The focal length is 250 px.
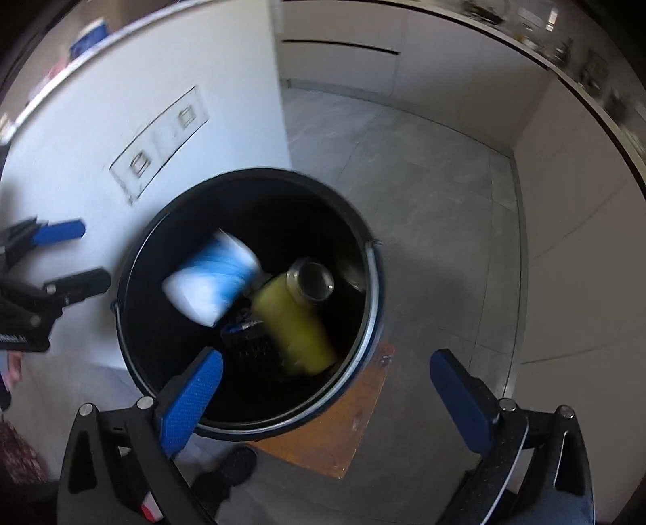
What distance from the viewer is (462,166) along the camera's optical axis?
44.33 inches

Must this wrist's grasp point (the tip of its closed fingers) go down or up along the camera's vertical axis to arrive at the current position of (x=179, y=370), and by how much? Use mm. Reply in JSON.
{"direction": "down", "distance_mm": 60}

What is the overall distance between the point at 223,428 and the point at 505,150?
1.875m

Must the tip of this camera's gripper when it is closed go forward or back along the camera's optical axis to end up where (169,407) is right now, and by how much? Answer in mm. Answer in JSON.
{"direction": "back", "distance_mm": 67}

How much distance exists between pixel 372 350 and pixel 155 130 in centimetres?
37.7

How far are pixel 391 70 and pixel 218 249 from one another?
5.061ft

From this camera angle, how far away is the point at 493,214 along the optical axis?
1.011 meters

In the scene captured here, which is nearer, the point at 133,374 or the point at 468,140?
the point at 133,374

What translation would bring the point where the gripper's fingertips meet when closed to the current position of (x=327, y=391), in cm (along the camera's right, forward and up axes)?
(0.1, 1.8, -3.5)

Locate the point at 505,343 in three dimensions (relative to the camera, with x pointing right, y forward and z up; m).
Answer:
(0.735, 0.793, -0.265)

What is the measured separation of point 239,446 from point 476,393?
35.18 inches

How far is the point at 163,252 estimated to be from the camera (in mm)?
221

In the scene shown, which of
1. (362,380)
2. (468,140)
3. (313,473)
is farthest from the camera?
(468,140)

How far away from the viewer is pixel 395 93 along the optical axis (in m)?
1.208

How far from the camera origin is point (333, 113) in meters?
1.279

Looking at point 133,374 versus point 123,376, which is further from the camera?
point 123,376

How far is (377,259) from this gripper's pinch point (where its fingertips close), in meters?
0.082

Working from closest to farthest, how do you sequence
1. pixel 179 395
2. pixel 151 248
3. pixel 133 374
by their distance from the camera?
pixel 179 395 → pixel 133 374 → pixel 151 248

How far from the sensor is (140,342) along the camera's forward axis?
6.96 inches

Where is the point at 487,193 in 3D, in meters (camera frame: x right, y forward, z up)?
(0.864, 1.060, 0.451)

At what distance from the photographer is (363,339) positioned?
159 millimetres

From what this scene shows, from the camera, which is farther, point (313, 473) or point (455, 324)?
point (455, 324)

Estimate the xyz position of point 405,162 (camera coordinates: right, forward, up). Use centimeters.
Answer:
(40.5, 111.5, 58.7)

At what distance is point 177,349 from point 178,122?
1.048 ft

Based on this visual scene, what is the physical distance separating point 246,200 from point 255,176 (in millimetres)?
34

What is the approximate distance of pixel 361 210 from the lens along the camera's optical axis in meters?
1.003

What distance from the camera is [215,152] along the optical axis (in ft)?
1.263
